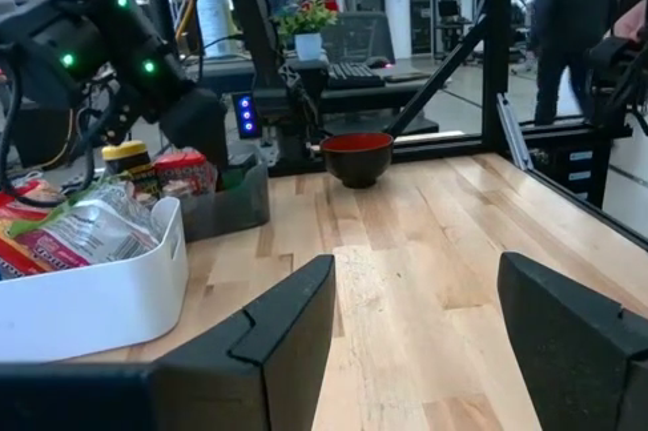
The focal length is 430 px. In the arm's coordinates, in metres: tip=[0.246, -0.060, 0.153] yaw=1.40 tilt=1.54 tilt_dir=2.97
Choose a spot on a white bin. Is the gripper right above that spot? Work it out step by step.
White bin: at (59, 315)
Where the gripper would land: below the image
Gap right in the image ~ -0.268 m
Gap up in the image ~ 0.176 m
Image right, in the arm's axes = (cos(yaw), sin(yaw)) = (cos(1.40), sin(1.40)) = (0.170, 0.985)
Image up, in the arm's axes = (-sin(yaw), cos(yaw)) = (-0.985, 0.170)
Move = gap right * image right + gap up * image up = -0.268 * (0.170, 0.985) + 0.176 * (-0.985, 0.170) = (-0.219, -0.234) m
New position = tip + move = (0.246, -0.060) + (-0.219, -0.234) = (0.027, -0.294) m
Distance to move = sqrt((-0.219)**2 + (-0.234)**2) = 0.320 m
Lined up (within 0.02 m)? 0.320 >= 0.02, so no
